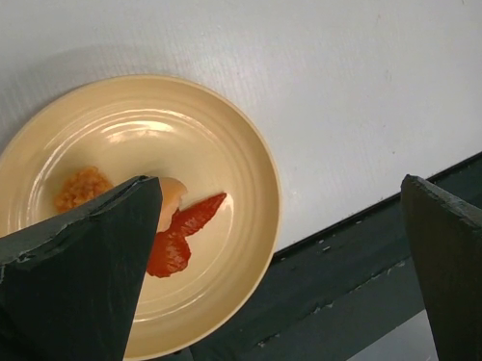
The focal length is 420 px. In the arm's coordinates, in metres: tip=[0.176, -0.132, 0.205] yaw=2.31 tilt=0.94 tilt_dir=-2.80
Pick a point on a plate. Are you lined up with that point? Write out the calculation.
Plate: pixel (150, 125)
Where the gripper would land if lowered vertically: (168, 150)
Error right in the image ≈ -0.013 m
Error up in the image ≈ 0.019 m
Image right, in the arm's axes = (cos(yaw), sin(yaw)) = (cos(2.31), sin(2.31)) = (-0.674, 0.739)
Image up, in the arm's axes = (-sin(yaw), cos(yaw)) = (-0.739, -0.674)
Move = error right * image right + error up * image up = -0.013 * (-0.674, 0.739) + 0.019 * (-0.739, -0.674) = (-0.005, -0.022) m
Goal = tip + move = (0.176, -0.132) + (-0.005, -0.022) = (0.171, -0.154) m
Distance to move = sqrt((-0.005)^2 + (-0.022)^2) = 0.023 m
Lined up (within 0.02 m)? 0.023 >= 0.02, so no
